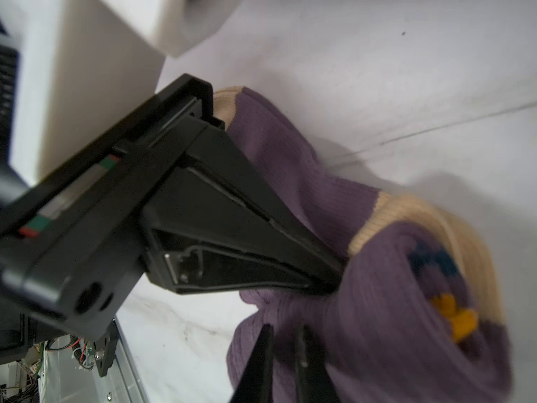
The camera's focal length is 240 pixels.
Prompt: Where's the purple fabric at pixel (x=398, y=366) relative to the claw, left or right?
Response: Right

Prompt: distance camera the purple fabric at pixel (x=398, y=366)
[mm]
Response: Around 64 mm

